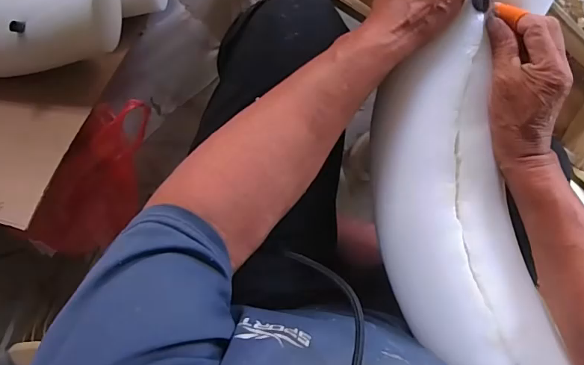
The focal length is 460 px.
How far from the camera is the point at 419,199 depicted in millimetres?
375

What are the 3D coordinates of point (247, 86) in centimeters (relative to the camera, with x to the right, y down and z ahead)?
(-4.2, -8.3, 39.7)

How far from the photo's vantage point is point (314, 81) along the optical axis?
33.8 cm

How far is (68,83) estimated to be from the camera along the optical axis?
72.3cm

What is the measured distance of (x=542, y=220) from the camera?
34.3 centimetres

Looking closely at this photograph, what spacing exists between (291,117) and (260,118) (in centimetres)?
2.4

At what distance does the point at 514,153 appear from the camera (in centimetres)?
35.0

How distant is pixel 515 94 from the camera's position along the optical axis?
12.99 inches

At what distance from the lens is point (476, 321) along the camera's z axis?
14.05 inches

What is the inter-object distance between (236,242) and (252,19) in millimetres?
200

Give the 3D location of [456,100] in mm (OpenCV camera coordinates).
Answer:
(134, -70, 359)

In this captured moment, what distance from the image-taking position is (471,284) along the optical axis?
0.359 meters

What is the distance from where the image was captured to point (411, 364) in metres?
0.324

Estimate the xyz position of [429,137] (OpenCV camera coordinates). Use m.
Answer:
(0.114, -0.038, 0.368)
